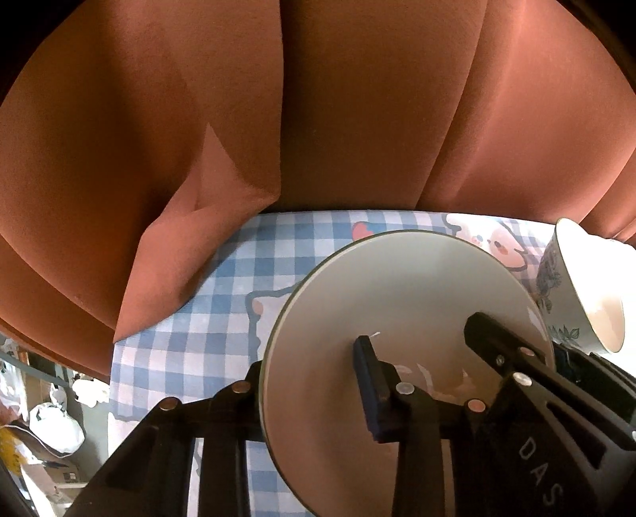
> does the pale plate seen at 398,302 sit closer to the lens than the point at 296,433 does
(Y/N)
N
> Tell me which of the checked tablecloth seen at 191,342 and the point at 266,383 is more distant from the lens.
the checked tablecloth seen at 191,342
> How much is the distance from the checked tablecloth seen at 191,342 to the point at 266,383? No need to be exact. Write numbers in words.
four inches
> Tell me the distance from the camera to the point at 460,327. No need to be exact. Write numbers in words.
four inches
> Looking at this photo, what's the depth of the point at 268,311? No need to be exact. Write numbers in words.
six inches
> Is the point at 343,335 in excess of 2 inches from the lens? (Y/N)
Y
> Compare the depth of the point at 233,224 and the point at 281,280; which is closer to the camera?
the point at 233,224
> How far is the point at 343,335 from the point at 268,311? No need to be exact. Write numbers in words.
two inches
